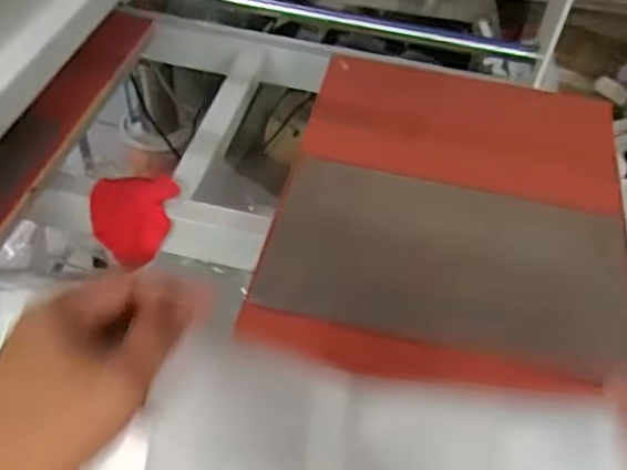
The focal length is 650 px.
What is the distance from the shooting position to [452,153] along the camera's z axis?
925 mm

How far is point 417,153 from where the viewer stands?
0.927 meters

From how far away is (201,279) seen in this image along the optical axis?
1.002 m

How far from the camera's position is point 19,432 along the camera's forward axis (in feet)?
0.881

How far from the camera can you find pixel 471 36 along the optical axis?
1265 millimetres

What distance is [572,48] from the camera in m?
1.989

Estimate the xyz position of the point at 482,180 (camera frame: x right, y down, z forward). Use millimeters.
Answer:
(239, -78, 927)

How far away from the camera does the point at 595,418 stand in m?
0.334

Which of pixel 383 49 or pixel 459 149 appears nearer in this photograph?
pixel 459 149

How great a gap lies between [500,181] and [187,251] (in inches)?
17.51

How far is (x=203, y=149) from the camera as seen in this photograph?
946 mm

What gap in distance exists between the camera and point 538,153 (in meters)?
0.901

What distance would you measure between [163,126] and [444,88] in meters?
0.921

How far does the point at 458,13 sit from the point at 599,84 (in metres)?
0.733

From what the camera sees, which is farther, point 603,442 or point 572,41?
point 572,41

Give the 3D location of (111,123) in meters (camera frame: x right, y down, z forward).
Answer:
(-0.548, -0.302, 1.773)

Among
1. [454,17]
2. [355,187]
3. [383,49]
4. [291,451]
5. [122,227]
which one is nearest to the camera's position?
[291,451]

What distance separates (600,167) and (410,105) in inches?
10.50

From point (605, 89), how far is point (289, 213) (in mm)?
1337

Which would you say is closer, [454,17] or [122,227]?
[122,227]

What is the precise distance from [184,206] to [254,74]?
0.318 metres

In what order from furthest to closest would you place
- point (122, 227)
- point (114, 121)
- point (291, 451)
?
1. point (114, 121)
2. point (122, 227)
3. point (291, 451)

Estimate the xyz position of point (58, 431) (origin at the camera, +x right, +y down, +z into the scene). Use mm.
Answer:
(-106, 82, 271)
